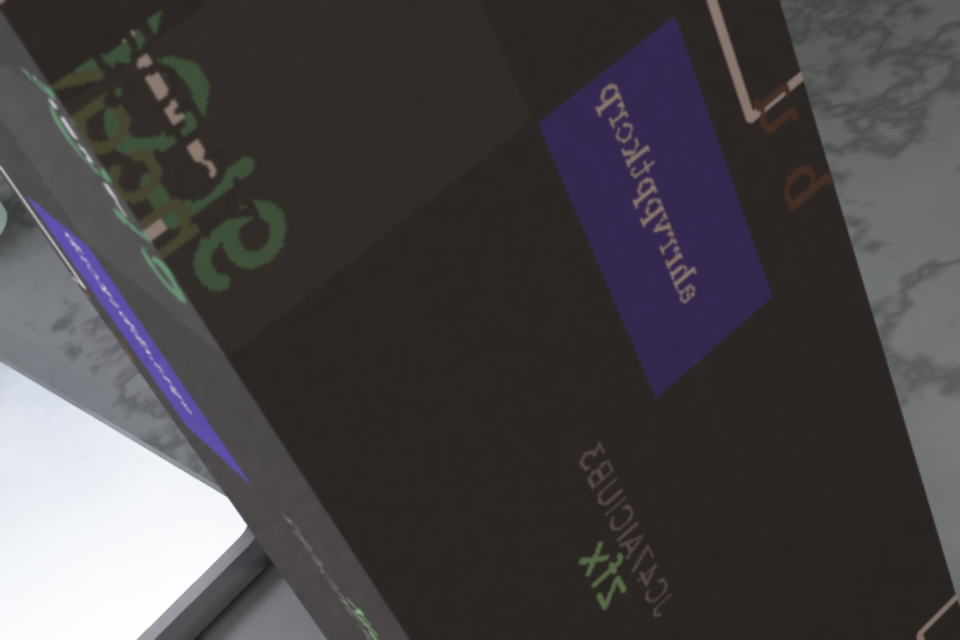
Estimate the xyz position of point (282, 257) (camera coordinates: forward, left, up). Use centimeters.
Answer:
(15.7, 1.9, 0.6)

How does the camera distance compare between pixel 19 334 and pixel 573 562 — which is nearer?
pixel 573 562

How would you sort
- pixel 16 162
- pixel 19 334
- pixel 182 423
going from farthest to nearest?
pixel 19 334 → pixel 182 423 → pixel 16 162

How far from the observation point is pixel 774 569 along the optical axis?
22.1cm

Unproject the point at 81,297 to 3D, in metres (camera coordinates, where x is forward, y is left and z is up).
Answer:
(0.486, 0.120, 0.007)

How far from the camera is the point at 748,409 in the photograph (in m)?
0.206

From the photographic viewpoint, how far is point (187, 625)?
0.354 meters

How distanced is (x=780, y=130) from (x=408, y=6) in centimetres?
5.6

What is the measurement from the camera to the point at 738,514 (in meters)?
0.212

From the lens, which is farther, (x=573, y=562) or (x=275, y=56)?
(x=573, y=562)

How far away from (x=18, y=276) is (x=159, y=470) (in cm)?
14.8

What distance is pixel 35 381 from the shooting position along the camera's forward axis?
43.9 cm

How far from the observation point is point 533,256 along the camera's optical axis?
0.577 feet

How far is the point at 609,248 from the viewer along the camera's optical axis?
18.2 centimetres

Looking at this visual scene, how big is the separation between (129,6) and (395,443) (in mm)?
57

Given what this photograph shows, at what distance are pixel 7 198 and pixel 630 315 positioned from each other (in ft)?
1.341

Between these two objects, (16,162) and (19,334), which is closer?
(16,162)

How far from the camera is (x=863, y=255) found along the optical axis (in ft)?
1.215

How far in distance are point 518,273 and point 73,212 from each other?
0.049m

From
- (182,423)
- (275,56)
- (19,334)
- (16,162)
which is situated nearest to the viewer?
(275,56)

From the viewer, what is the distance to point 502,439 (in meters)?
0.183

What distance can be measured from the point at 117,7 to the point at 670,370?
0.278 feet

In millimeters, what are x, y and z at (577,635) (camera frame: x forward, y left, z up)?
(202, -12, -40)
